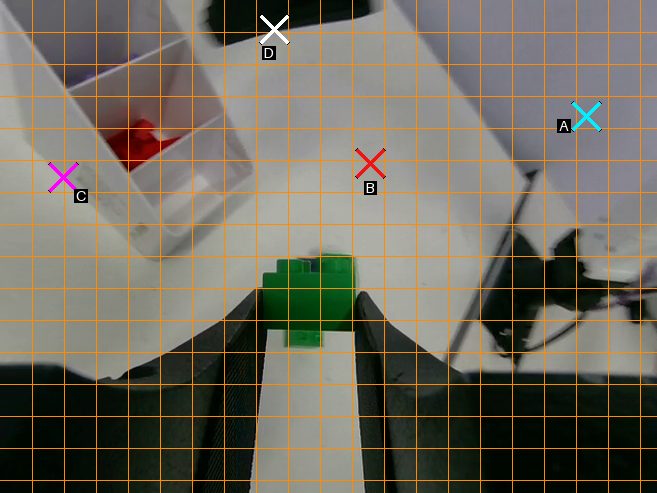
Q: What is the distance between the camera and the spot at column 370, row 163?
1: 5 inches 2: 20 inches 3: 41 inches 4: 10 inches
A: 2
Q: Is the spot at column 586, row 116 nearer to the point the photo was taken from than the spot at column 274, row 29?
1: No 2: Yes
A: 1
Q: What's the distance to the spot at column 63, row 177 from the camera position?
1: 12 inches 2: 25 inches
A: 1
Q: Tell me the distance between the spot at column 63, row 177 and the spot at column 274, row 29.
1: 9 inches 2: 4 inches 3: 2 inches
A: 1
